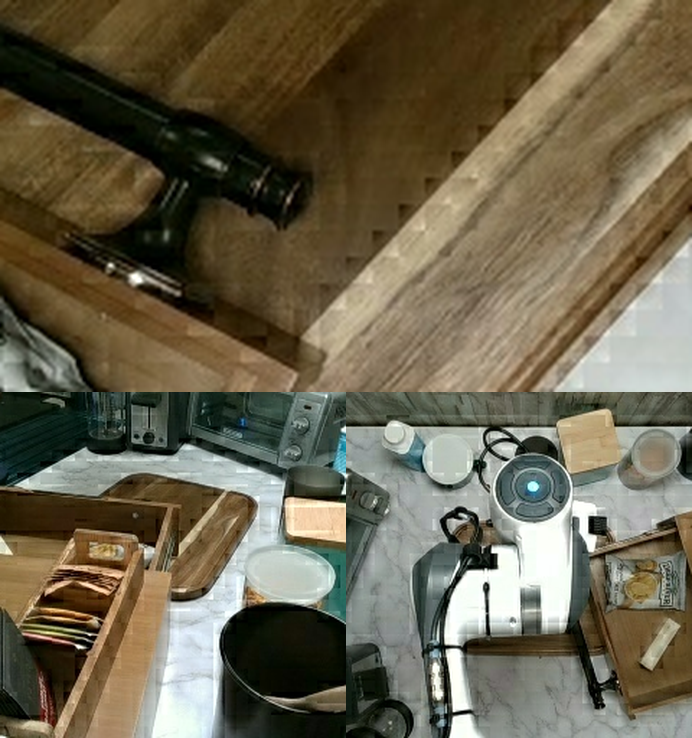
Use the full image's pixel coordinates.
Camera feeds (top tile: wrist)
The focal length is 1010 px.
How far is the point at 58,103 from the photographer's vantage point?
380 mm

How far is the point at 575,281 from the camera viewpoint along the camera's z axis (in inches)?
16.48

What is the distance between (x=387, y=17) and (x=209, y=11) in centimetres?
7.7

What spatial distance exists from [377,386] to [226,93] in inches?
5.45

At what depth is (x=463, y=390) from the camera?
0.419 m

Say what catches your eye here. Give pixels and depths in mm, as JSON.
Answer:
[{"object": "wooden cutting board", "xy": [453, 136], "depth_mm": 424}]

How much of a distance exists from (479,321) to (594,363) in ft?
0.172

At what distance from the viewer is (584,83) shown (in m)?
0.421

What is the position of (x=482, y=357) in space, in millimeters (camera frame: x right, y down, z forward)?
(56, 66, 419)

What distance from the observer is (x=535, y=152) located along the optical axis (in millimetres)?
422

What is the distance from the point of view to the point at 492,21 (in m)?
0.426

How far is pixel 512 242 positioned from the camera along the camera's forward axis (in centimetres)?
42.1

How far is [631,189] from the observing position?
419 millimetres

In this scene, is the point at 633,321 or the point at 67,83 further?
the point at 633,321

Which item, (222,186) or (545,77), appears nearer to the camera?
(222,186)

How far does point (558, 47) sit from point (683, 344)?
0.439 ft

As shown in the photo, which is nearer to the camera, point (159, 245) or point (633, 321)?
point (159, 245)

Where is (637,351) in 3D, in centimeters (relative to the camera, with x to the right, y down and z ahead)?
(12.1, 6.4, 42.4)
